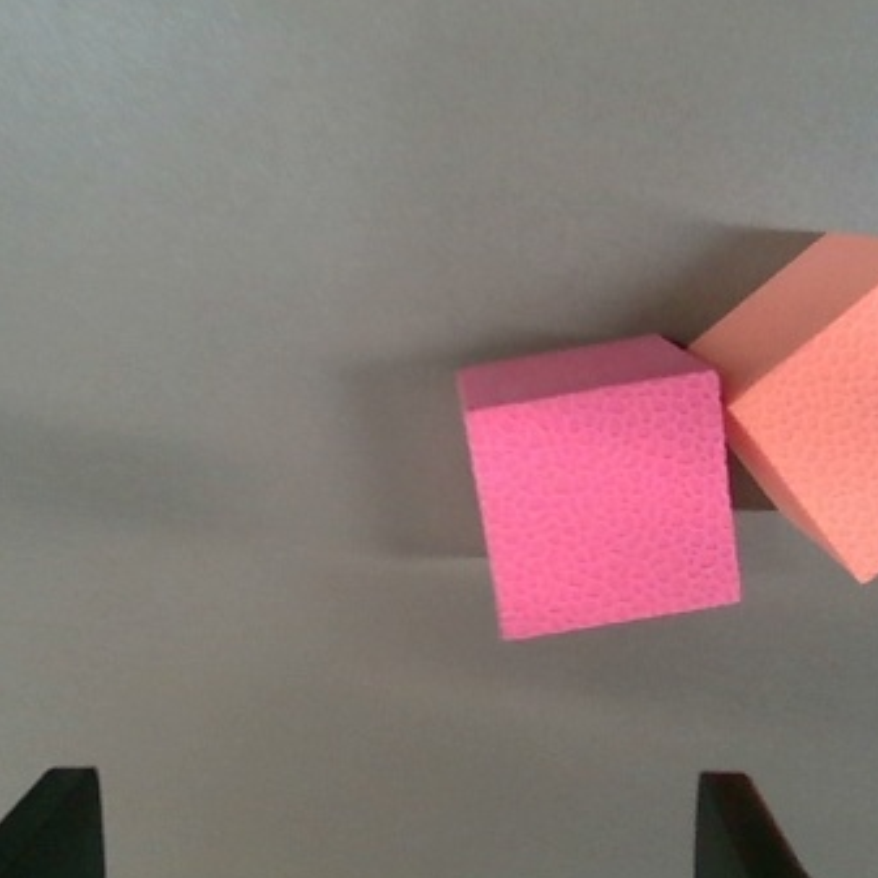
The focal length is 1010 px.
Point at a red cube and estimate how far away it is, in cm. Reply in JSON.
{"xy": [600, 485], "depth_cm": 24.4}
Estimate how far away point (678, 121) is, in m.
0.28
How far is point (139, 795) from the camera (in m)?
0.33
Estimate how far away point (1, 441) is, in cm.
29.9
